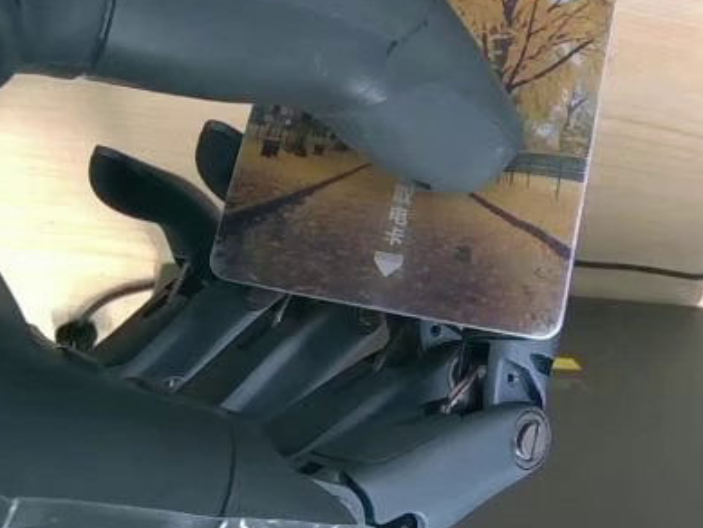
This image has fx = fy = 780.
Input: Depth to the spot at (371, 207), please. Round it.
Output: 0.13 meters
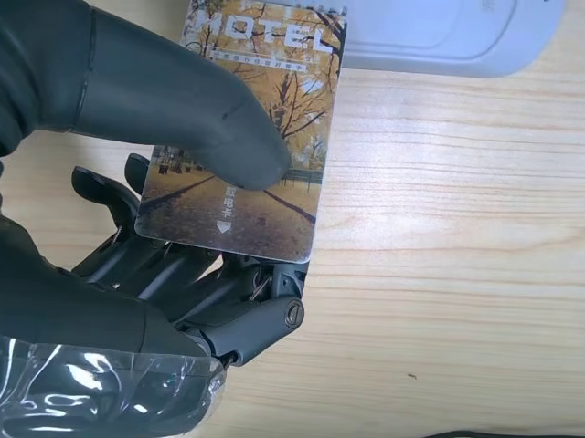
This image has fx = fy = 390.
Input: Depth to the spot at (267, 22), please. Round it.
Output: 0.13 meters
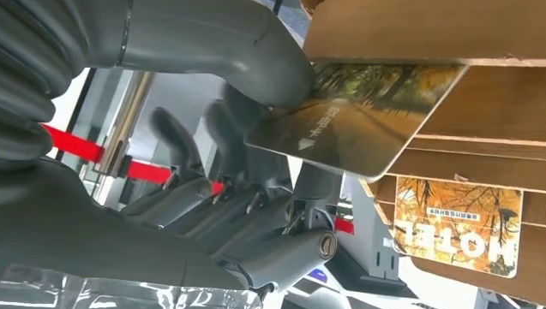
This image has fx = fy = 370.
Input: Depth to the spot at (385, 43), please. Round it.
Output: 0.10 meters
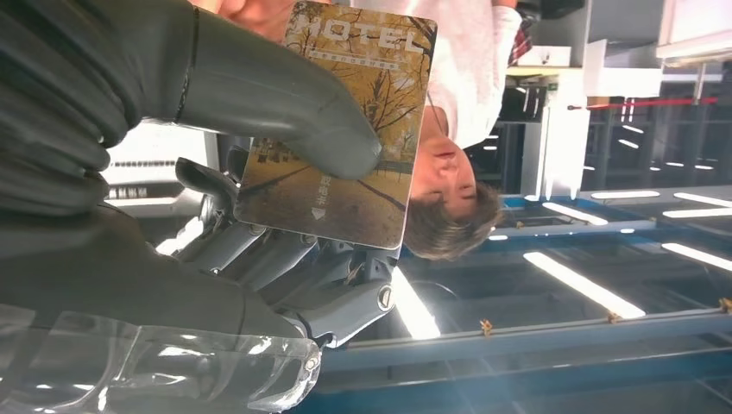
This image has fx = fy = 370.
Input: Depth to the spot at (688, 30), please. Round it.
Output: 0.62 meters
